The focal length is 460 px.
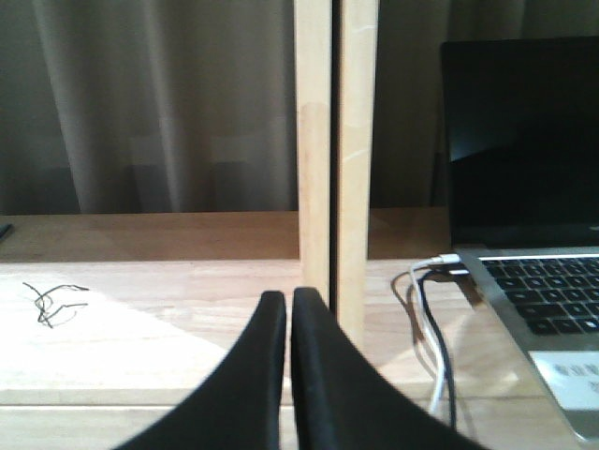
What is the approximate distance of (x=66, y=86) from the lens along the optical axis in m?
0.608

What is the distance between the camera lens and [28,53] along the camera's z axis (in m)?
0.609

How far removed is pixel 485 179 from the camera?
0.485 metres

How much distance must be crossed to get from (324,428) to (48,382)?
0.346 meters

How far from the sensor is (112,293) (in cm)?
44.2

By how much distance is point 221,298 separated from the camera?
0.429 metres

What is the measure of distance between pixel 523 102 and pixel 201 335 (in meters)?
0.397

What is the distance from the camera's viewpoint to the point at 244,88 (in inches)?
24.57

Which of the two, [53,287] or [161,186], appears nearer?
[53,287]

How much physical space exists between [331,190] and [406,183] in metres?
0.396

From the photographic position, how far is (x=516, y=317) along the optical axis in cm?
37.7

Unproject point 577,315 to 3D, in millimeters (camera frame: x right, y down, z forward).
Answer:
(233, 88, 377)

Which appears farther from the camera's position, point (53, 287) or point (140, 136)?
point (140, 136)

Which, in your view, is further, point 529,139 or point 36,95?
point 36,95

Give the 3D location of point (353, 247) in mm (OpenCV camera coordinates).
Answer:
(41, 26, 294)

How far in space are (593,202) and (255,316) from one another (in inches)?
19.66

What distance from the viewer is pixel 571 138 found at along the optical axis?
1.586 ft

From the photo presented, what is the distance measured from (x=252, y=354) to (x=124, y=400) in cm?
29.5

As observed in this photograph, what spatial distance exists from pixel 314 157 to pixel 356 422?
0.689ft

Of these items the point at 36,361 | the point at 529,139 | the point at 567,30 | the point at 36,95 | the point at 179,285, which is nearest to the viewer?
the point at 36,361

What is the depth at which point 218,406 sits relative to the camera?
6.9cm

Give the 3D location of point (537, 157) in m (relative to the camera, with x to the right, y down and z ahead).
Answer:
(0.259, -0.051, 0.484)

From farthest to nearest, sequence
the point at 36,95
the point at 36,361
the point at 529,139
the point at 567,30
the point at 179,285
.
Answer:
1. the point at 36,95
2. the point at 567,30
3. the point at 529,139
4. the point at 179,285
5. the point at 36,361
